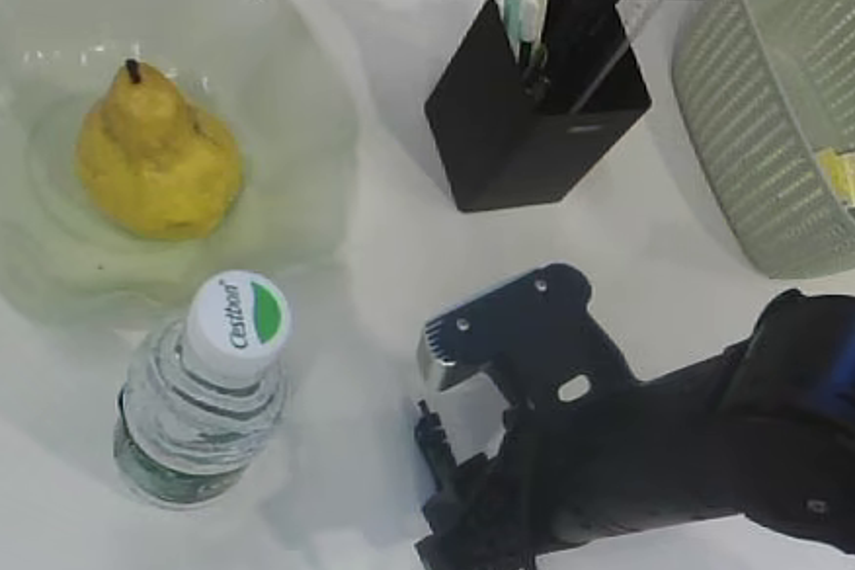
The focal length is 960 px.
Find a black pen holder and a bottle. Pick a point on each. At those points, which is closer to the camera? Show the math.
Black pen holder: at (510, 153), depth ≈ 51.2 cm
Bottle: at (203, 397), depth ≈ 33.2 cm
Compare the depths: 33.2 < 51.2
Closer: bottle
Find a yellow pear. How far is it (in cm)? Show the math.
Location: (159, 164)
Edges: (116, 219), (196, 108)
Size in the image = √((196 - 116)² + (219 - 108)²) = 137 px
True size ≈ 6.5 cm
Distance from the camera = focal length × true size / size in the image = 960 × 6.5 / 137 = 45.5 cm
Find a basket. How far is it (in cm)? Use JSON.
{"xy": [766, 81], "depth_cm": 57.2}
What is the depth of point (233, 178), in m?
0.469
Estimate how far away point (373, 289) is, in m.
0.533
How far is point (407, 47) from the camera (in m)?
0.590
